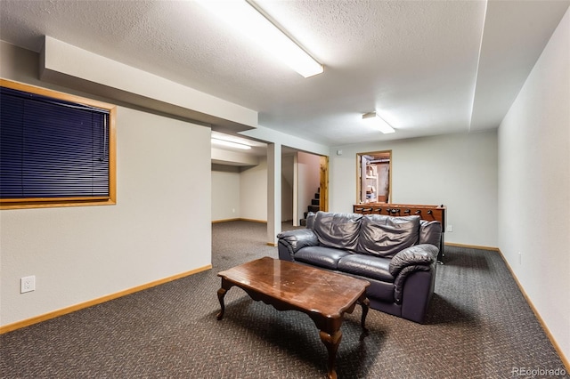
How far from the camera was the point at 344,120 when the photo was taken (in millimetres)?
4258

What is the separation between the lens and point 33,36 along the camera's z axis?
194cm

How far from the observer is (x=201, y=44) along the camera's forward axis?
2029 mm

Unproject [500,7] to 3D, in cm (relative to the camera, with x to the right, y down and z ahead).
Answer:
(131, -110, 146)

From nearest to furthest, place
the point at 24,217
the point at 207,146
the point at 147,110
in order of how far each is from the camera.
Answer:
1. the point at 24,217
2. the point at 147,110
3. the point at 207,146

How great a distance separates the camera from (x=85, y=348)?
5.94 feet

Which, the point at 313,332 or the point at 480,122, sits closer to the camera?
the point at 313,332

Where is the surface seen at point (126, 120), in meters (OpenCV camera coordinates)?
(-1.79, -0.78, 2.73)

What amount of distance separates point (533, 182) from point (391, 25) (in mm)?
2012

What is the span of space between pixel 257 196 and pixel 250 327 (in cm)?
648

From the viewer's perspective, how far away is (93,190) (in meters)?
2.50

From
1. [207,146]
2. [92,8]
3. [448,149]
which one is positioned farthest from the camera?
[448,149]

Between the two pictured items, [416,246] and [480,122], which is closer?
[416,246]

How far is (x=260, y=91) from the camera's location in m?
2.98

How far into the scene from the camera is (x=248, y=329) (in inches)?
80.2

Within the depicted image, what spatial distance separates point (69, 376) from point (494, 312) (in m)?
3.46

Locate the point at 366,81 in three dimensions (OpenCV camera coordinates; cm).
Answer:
(92, -122, 271)

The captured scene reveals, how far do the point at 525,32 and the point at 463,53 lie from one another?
1.45 feet

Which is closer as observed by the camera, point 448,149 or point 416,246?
point 416,246

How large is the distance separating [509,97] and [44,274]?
5.33 meters

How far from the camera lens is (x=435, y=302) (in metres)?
2.51

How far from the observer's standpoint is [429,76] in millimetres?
2566

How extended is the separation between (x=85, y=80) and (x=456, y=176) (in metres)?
6.19
